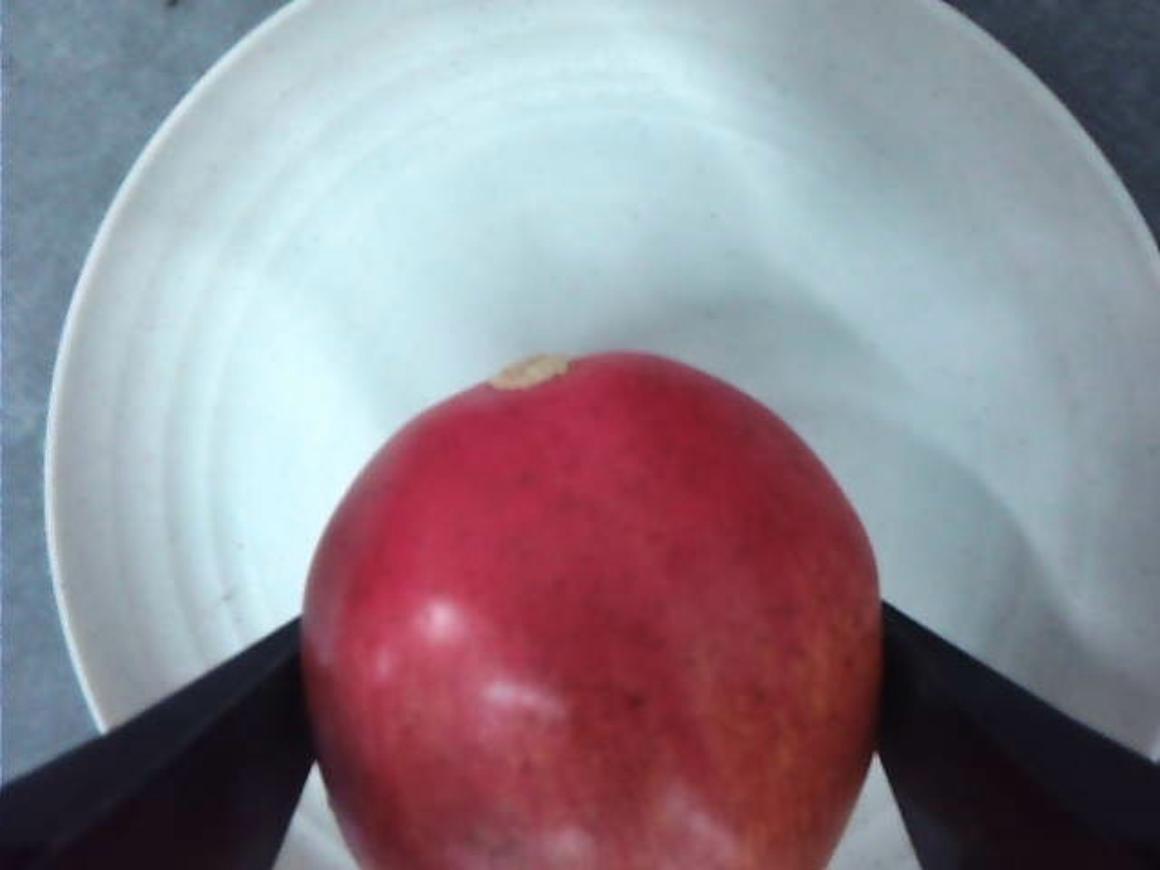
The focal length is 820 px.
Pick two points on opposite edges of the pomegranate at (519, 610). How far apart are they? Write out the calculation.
Actual size ≈ 7.1 cm
Opposite edges: (305, 610), (879, 610)
Apparent size = 879 - 305 = 574 px
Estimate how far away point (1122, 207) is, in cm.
12.8
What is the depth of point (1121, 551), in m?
0.144
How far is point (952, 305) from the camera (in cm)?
15.3
